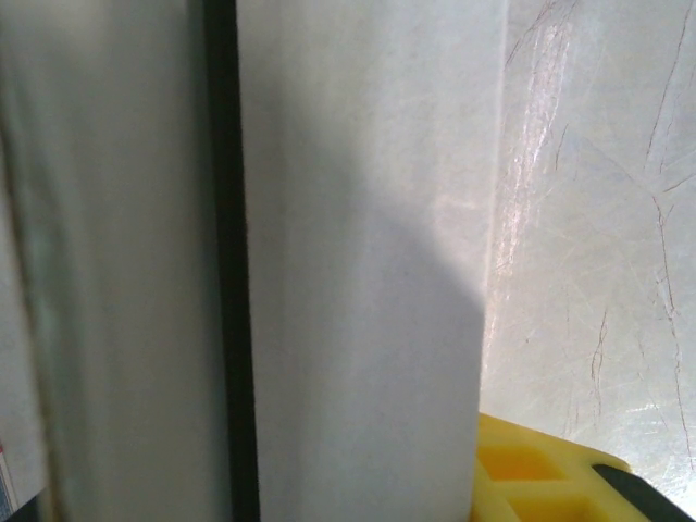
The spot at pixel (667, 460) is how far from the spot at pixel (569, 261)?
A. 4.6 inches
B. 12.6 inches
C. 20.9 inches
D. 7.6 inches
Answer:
A.
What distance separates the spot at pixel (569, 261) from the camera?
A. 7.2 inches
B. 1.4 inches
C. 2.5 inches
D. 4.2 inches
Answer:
A.
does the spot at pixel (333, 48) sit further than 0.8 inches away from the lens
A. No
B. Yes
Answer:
B.
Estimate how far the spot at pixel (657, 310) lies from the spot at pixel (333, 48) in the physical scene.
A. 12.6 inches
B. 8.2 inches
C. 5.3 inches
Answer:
B.
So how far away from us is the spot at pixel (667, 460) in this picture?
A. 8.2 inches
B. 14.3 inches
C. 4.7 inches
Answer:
A.
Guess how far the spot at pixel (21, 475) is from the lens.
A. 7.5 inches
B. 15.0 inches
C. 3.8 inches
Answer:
A.
